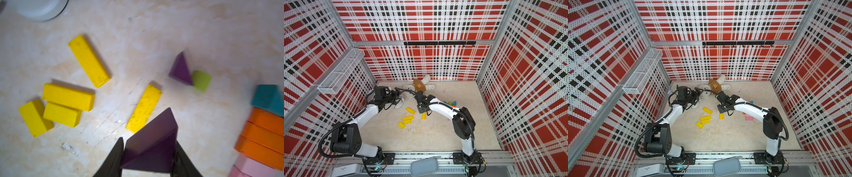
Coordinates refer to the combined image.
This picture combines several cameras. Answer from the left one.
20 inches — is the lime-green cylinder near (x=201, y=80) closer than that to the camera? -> Yes.
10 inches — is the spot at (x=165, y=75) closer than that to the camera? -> Yes.
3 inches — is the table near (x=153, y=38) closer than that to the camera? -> No.
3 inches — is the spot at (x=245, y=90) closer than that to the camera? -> No.
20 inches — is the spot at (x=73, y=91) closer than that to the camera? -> Yes.
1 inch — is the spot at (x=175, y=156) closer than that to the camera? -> No.
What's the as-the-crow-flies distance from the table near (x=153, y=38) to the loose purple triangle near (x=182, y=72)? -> 3.3 inches.
